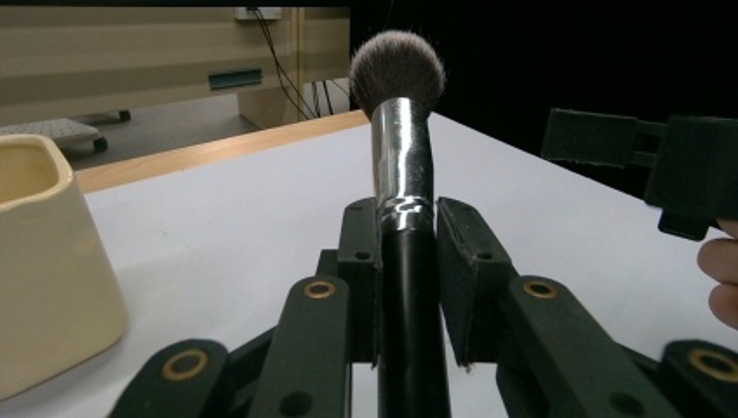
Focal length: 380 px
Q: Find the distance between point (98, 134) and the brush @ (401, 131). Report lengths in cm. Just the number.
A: 190.4
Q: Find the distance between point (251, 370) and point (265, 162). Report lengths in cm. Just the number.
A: 38.8
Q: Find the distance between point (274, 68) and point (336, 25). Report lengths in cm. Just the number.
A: 34.5
